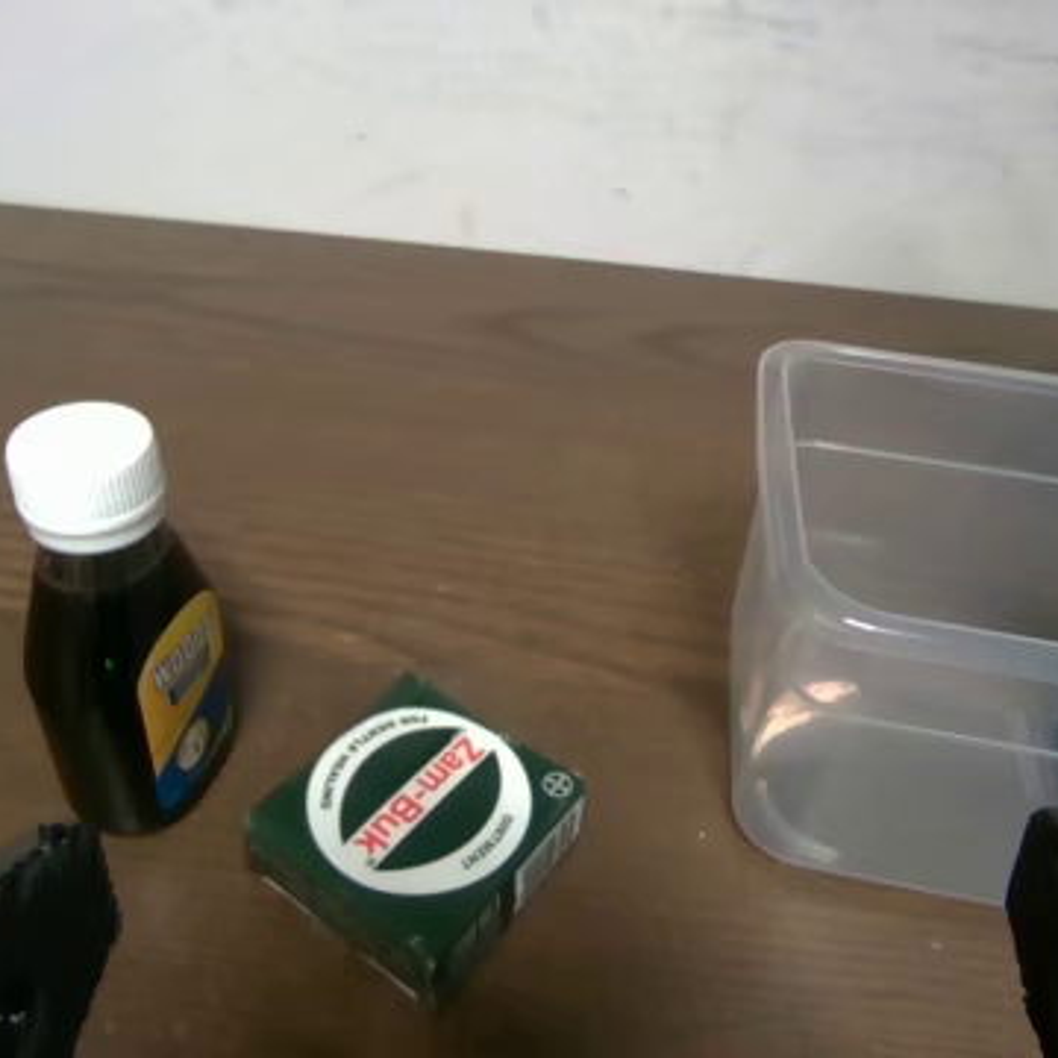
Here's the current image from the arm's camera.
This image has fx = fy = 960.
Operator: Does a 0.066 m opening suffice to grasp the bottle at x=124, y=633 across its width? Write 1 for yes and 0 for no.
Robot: 1
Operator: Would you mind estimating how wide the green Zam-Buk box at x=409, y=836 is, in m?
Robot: 0.063 m.
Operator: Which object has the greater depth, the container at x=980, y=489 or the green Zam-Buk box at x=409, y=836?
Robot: The container.
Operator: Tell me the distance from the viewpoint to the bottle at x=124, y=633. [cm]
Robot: 21.5 cm.
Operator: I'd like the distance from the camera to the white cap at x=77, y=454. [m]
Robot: 0.200 m.
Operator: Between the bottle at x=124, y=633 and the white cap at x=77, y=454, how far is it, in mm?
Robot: 42 mm.
